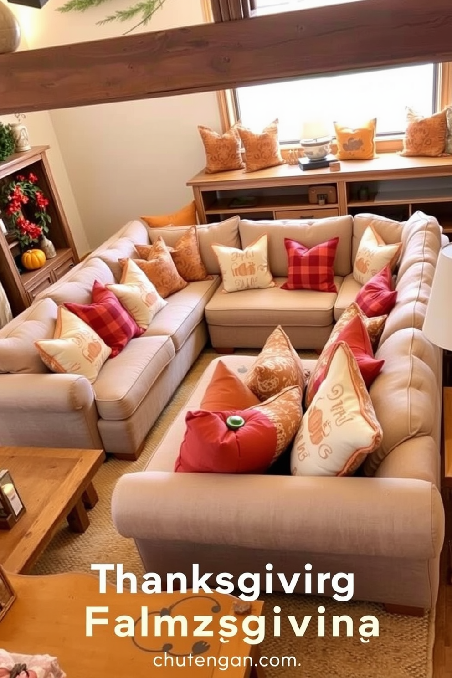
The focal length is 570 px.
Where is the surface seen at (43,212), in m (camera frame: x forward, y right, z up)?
(4.69, -1.49, 1.03)

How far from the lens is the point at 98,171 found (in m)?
5.44

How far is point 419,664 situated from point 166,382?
1913mm

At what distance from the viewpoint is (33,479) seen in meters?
2.48

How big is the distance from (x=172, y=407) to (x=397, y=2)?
2.35 metres

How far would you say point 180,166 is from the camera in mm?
5199

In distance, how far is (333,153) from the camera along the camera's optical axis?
4.75 metres

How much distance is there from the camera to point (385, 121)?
467 cm

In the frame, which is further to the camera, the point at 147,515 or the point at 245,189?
the point at 245,189

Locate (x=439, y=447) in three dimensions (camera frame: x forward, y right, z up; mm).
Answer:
(1977, 738, -373)

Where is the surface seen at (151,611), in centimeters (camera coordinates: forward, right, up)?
(173, -22, -82)

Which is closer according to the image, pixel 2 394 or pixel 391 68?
pixel 391 68

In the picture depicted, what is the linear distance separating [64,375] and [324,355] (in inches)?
50.4

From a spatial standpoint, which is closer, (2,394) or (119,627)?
(119,627)

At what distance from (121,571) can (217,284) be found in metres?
2.12

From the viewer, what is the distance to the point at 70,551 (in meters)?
2.52

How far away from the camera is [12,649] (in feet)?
5.53

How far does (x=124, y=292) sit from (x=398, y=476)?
209cm

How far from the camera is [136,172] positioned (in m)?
5.34

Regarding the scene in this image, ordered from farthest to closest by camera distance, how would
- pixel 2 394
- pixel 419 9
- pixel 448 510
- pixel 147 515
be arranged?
pixel 2 394 → pixel 448 510 → pixel 147 515 → pixel 419 9

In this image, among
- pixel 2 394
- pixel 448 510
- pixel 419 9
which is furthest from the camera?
pixel 2 394

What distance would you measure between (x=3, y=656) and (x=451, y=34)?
203 centimetres

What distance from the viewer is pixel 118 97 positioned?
1.86 meters
